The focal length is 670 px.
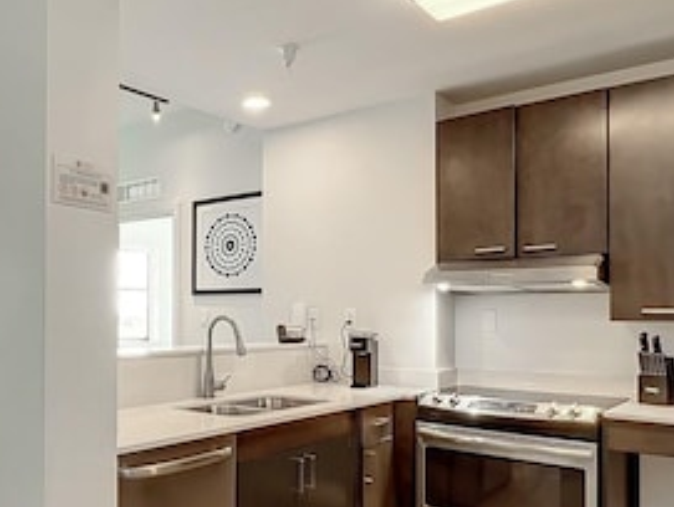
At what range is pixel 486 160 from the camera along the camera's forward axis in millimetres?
3907

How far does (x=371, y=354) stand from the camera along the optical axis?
13.3ft

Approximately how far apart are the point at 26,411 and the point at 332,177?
9.70ft

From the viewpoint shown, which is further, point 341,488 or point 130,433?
point 341,488

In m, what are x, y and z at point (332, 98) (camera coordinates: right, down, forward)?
(-0.08, -0.88, 4.07)

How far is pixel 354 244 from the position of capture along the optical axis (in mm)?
4255

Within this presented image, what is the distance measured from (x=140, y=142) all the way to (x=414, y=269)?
2718 millimetres

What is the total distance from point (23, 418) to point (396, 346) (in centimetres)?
267

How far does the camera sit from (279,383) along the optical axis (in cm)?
382

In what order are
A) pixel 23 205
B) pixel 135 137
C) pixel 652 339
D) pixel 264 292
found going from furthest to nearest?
pixel 135 137
pixel 264 292
pixel 652 339
pixel 23 205

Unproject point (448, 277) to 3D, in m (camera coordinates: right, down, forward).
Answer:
(0.55, 0.15, 3.87)

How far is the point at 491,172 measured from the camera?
12.8 ft

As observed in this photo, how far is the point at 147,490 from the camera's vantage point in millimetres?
2029

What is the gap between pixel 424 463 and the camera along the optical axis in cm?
356

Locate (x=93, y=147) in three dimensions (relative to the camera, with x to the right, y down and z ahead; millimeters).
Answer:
(-706, -304, 1858)

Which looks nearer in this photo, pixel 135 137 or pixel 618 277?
pixel 618 277

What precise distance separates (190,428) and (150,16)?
5.78ft

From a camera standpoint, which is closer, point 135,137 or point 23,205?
point 23,205

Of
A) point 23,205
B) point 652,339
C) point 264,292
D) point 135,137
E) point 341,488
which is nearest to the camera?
point 23,205

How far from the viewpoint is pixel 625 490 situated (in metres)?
3.55

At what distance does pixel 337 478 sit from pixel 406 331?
119 cm

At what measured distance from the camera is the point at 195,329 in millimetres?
5102

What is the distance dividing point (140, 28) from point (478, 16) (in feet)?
4.75
